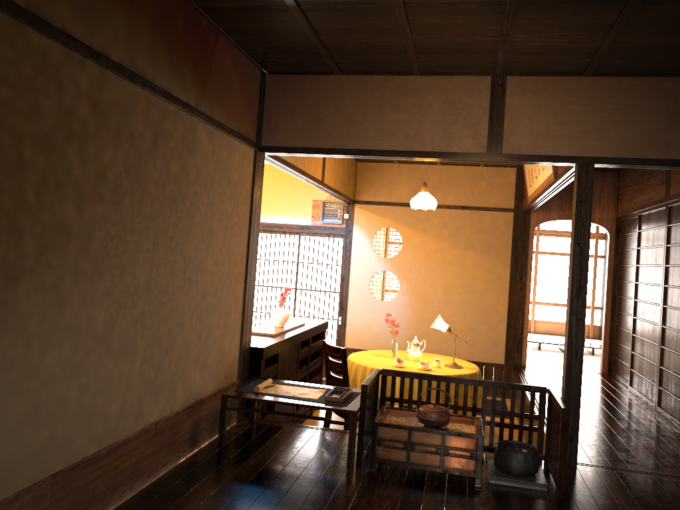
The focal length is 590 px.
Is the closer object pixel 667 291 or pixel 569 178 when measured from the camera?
pixel 569 178

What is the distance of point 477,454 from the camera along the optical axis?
3366 mm

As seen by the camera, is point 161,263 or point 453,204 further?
point 453,204

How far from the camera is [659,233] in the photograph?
5.90m

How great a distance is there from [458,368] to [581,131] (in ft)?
8.82

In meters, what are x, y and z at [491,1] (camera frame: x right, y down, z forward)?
(0.76, -1.19, 2.97)

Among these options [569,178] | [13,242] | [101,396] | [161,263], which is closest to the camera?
[13,242]

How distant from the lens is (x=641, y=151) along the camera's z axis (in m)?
3.88

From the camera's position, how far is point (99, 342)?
2.61 meters

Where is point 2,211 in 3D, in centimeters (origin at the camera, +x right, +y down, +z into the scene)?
(-116, -9, 202)

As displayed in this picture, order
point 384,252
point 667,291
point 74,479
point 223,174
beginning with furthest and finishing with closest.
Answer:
point 384,252
point 667,291
point 223,174
point 74,479

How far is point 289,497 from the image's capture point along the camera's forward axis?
3054mm

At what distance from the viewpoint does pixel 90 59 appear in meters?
2.41

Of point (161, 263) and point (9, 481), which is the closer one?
point (9, 481)

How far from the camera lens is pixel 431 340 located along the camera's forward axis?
7926 mm

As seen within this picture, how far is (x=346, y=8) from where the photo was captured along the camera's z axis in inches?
125

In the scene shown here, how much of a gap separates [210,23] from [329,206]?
4.90 m

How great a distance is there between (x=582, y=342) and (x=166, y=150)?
288cm

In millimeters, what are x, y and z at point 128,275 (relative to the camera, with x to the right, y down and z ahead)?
(-1009, 181, 2809)

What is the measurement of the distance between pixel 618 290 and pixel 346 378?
14.3 ft

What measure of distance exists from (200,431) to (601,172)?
612cm

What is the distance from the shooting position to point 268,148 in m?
4.41

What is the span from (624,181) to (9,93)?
7.00 metres
